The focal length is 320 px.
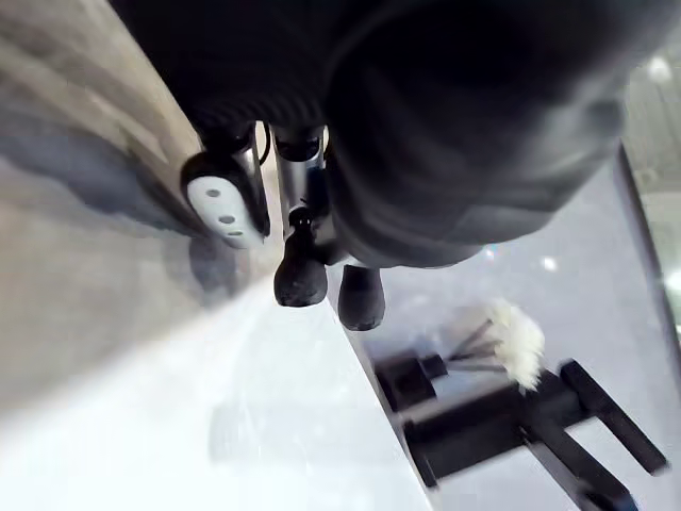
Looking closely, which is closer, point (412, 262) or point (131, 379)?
point (412, 262)

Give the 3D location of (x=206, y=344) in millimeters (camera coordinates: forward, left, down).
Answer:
(149, 65, 35)

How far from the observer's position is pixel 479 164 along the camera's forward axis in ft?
0.178

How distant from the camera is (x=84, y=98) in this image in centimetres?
9.2

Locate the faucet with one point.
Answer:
[511, 427]

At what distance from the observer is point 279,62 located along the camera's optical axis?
0.062m

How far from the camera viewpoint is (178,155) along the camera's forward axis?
0.416 feet

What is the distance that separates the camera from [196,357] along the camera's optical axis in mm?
141

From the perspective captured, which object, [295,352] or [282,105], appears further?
[295,352]

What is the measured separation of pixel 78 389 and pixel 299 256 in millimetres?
75

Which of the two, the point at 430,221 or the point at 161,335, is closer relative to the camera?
the point at 430,221

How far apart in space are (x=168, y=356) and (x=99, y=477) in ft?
0.134

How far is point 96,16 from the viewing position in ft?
0.309

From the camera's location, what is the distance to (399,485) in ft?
0.708

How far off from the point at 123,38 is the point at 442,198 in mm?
117

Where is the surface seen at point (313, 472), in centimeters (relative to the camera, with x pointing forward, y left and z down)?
(20.1, 2.2, 12.7)

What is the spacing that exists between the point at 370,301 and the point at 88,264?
0.087 metres

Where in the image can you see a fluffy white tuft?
[518,343]

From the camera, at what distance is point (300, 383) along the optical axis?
0.198 meters
